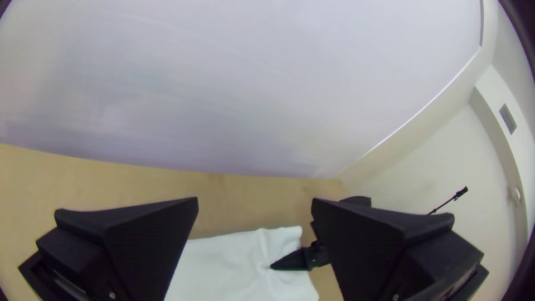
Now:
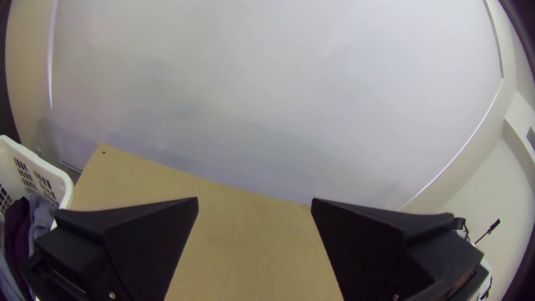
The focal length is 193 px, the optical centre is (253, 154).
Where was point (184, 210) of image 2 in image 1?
on the gripper
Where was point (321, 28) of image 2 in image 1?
out of view
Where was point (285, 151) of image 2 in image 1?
[180, 103]
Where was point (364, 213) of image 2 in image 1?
on the gripper
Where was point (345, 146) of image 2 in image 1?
[269, 90]
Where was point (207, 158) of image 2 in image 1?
[90, 126]
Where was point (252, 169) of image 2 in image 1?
[145, 131]
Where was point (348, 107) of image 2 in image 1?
[268, 32]
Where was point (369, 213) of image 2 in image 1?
on the gripper
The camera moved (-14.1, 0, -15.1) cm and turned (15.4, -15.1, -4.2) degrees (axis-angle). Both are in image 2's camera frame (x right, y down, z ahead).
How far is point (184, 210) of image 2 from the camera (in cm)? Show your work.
Same point in image 1: it moves with the camera, so can't triangulate
Depth by eye ≈ 8.8 cm
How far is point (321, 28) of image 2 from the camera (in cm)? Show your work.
Same point in image 1: out of view, so can't triangulate
Depth by eye ≈ 34.1 cm
